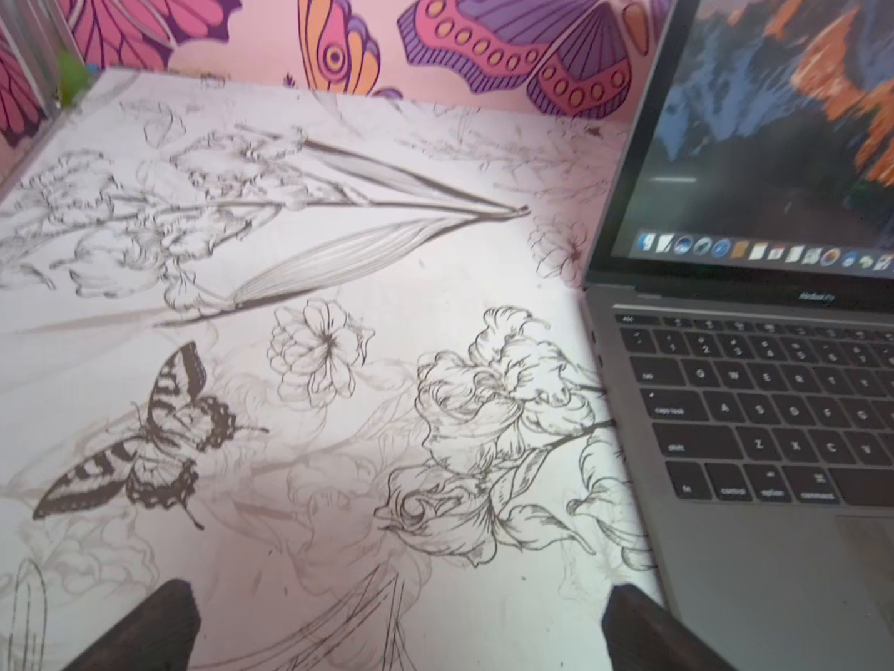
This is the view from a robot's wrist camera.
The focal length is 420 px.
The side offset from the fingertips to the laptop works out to 24 centimetres to the right.
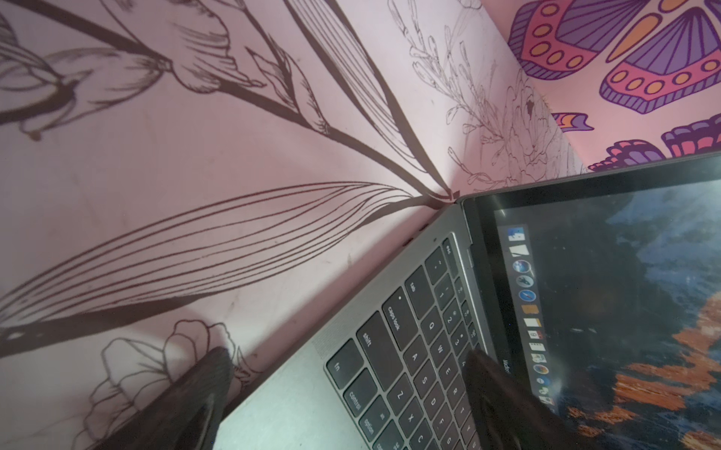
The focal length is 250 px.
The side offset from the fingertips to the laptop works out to 13 centimetres to the right.
